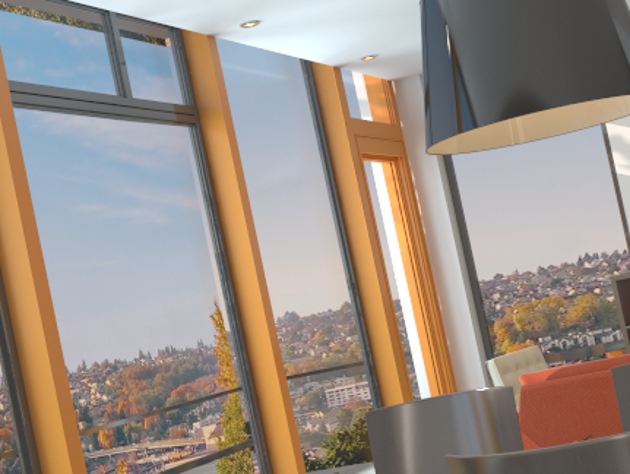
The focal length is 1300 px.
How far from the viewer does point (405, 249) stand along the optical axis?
10684 millimetres

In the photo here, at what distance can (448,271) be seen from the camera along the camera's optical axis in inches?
427

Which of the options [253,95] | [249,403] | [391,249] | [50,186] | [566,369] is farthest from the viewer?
[391,249]

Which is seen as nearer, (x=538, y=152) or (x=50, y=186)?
(x=50, y=186)

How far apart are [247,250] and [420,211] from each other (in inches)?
131

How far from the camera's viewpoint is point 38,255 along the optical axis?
19.7 feet

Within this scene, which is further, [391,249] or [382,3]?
[391,249]

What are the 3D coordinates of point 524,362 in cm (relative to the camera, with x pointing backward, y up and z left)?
(-827, -80, -134)

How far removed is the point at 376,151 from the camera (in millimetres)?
10278

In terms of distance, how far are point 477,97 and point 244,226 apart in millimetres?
5187

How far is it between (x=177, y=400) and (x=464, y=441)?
3.48m

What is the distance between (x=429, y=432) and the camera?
3.95m

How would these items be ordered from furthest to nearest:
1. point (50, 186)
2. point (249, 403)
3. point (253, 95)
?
point (253, 95) > point (249, 403) > point (50, 186)

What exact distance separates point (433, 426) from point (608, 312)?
270 inches

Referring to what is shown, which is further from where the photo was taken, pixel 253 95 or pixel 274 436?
pixel 253 95

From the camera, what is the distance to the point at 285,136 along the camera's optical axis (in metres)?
9.24

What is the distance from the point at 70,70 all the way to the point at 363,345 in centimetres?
362

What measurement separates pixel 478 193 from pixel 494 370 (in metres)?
3.18

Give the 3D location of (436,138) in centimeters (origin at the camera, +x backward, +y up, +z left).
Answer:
(-294, 22, -28)

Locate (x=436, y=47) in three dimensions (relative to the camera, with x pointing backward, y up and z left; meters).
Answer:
(-2.94, 0.43, -0.28)

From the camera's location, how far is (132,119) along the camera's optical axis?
7.36 metres

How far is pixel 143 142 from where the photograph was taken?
7.45 meters

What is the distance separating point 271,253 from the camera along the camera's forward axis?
8619 millimetres
